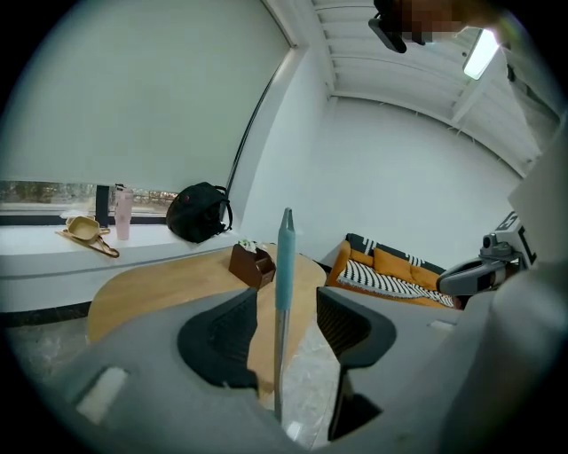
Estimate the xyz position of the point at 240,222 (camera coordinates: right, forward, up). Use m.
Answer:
(-0.361, 1.086, 0.027)

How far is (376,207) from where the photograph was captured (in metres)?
1.516

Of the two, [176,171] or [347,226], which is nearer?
[176,171]

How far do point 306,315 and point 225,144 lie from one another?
1204 mm

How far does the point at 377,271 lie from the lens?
116.5 centimetres

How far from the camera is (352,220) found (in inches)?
64.91

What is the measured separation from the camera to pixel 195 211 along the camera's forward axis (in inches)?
25.52

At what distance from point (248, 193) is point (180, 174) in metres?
0.517

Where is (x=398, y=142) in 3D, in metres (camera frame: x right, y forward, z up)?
(1.537, 1.324, 1.129)

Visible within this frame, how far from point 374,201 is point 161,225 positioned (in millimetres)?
2159

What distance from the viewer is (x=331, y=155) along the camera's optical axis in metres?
1.716

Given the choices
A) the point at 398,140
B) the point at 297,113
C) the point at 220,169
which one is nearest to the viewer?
the point at 220,169

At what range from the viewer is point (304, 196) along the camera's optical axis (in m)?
1.896

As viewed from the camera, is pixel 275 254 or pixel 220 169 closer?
pixel 275 254

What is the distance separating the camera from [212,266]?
479mm

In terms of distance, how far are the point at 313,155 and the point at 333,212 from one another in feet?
2.889

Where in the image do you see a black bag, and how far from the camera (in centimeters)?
(197,213), 65.3 centimeters

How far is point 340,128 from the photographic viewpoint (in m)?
1.635
